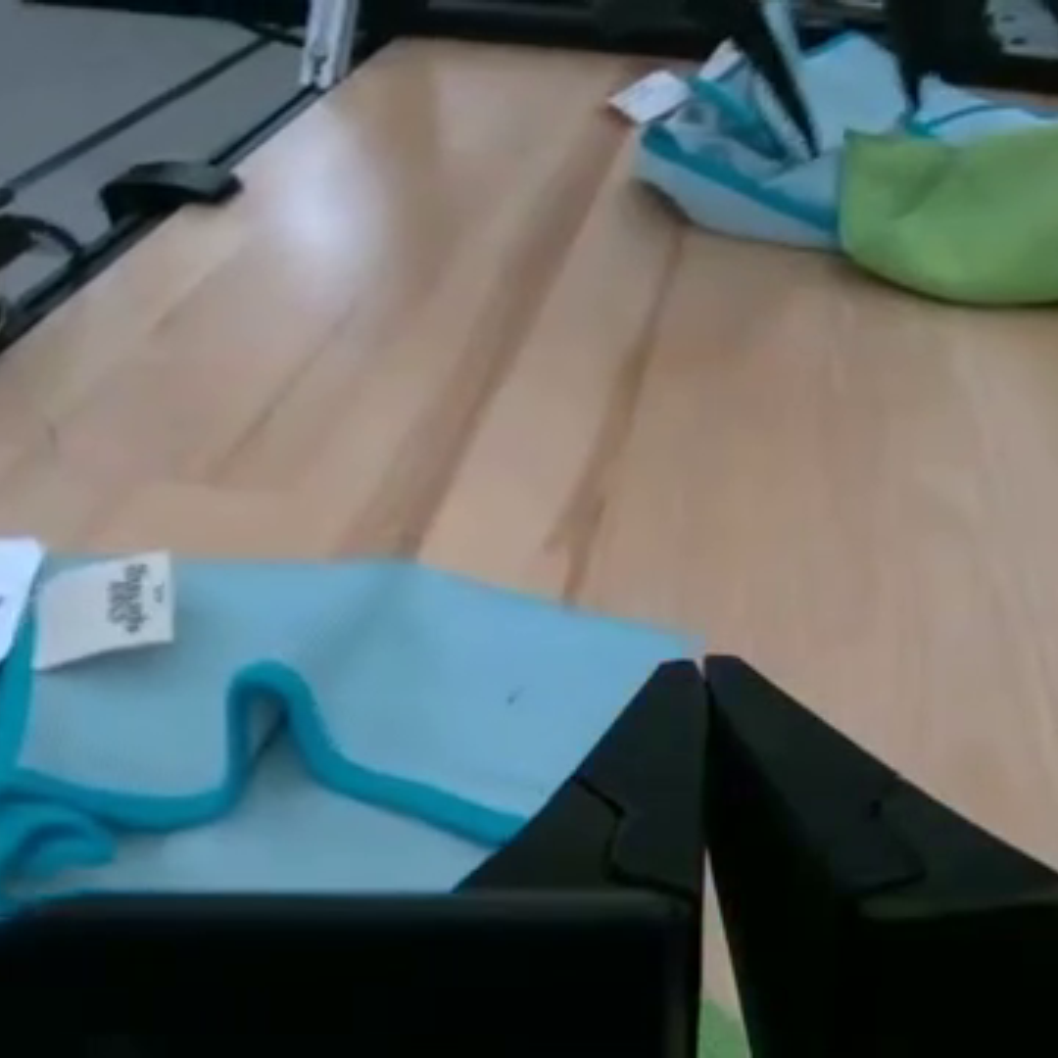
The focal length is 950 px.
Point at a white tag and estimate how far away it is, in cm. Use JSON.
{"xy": [107, 601], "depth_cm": 23.1}
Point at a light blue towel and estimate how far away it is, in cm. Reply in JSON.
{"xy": [315, 750], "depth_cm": 21.1}
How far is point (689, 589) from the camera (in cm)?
26.4
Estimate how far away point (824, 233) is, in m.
0.408
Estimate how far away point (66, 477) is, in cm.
29.2
